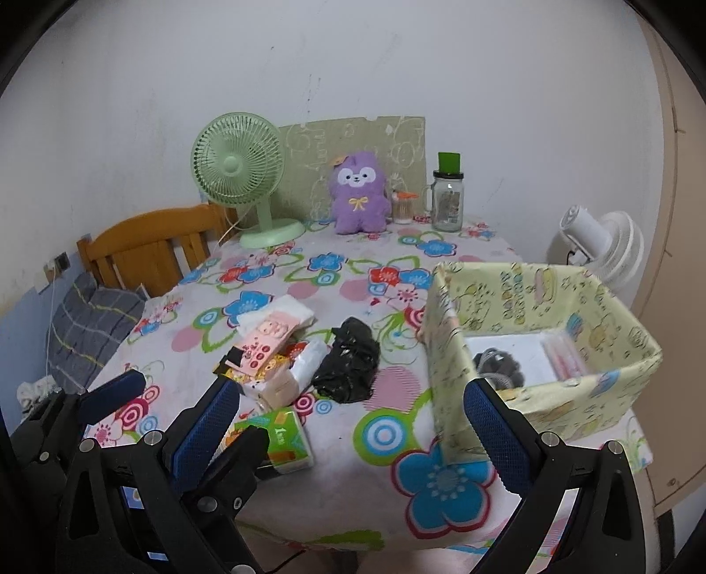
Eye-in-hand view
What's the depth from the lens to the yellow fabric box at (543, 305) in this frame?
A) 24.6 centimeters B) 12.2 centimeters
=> A
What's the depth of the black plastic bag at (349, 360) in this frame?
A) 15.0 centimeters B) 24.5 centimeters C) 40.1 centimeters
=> B
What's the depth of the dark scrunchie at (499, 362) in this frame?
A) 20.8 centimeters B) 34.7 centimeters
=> A
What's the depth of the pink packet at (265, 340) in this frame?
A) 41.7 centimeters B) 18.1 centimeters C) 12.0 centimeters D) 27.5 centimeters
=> D
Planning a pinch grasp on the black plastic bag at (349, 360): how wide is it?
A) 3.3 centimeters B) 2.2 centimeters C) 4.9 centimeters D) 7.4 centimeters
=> C
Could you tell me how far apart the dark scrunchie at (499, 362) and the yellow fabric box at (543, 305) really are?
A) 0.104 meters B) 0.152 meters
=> A
